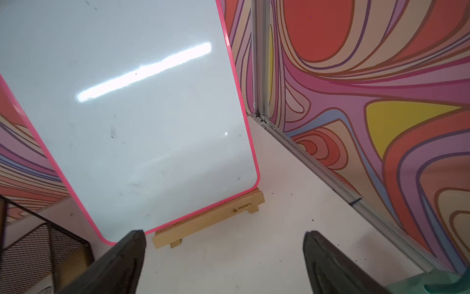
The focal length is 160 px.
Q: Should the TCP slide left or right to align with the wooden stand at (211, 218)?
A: Left.
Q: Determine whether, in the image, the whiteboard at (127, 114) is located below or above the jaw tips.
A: Above.
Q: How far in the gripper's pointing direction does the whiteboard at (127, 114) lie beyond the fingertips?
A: Roughly 16.5 cm.
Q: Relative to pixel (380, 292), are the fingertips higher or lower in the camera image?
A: Higher.
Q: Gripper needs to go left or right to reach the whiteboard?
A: Left.
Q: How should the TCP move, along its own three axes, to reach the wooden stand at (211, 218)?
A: Left: 3.1 cm; down: 14.5 cm; forward: 14.2 cm.
